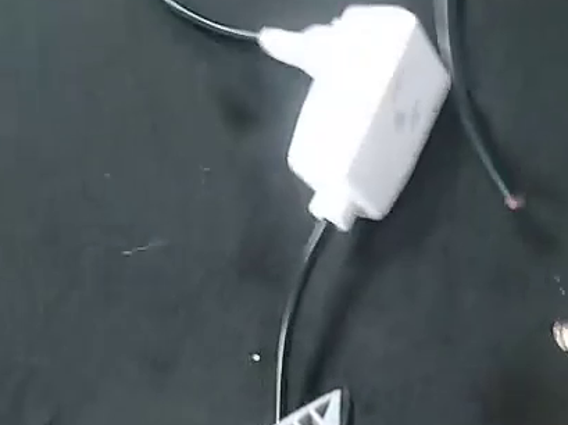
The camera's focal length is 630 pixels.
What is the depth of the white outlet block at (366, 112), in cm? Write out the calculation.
Real size ≈ 5.4 cm
Endpoints: (341, 15), (391, 207)
Size in pixels = √((391 − 341)² + (207 − 15)²) = 198 px
Depth = focal length × real size / size in pixels = 630 × 5.4 / 198 = 17.2 cm
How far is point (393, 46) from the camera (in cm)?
16.3
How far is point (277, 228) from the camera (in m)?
0.194
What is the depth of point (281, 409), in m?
0.172
